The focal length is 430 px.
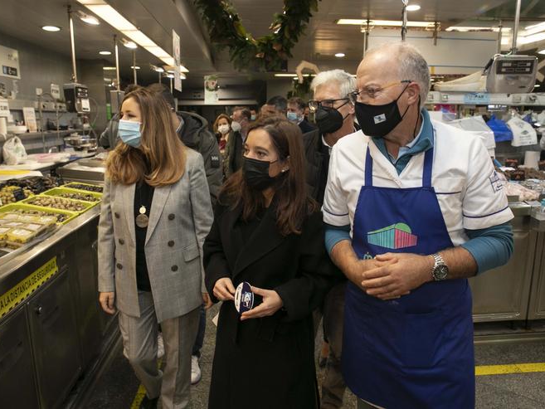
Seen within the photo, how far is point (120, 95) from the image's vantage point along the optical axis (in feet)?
18.8

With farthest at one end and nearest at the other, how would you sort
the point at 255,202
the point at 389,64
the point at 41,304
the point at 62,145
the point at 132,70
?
1. the point at 132,70
2. the point at 62,145
3. the point at 41,304
4. the point at 255,202
5. the point at 389,64

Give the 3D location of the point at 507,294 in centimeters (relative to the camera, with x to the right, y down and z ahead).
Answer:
(186, 72, 345)

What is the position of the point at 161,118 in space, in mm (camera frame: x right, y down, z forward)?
(-555, -431, 2163)

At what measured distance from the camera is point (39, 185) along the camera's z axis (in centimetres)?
365

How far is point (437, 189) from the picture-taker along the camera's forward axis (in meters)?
1.46

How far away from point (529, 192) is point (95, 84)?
9.41 metres

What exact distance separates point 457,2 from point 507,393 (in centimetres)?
490

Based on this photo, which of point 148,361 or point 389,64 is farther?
point 148,361

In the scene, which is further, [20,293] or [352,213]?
[20,293]

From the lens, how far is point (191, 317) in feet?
7.63

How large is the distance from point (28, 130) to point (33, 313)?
19.4ft

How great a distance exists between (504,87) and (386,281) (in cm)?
290

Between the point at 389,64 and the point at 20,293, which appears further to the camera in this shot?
the point at 20,293

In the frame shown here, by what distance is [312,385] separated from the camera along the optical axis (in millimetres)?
1778

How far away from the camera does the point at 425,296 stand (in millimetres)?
1500

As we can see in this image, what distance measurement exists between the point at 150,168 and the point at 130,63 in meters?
9.06

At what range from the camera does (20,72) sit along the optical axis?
24.1 ft

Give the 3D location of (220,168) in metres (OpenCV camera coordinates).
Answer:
(-0.38, -0.26, 3.18)

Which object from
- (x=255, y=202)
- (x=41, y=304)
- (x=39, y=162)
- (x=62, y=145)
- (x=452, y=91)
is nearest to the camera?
(x=255, y=202)

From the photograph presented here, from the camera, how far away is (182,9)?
5506mm

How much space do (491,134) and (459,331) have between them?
2.94 meters

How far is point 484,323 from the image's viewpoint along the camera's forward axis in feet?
11.9
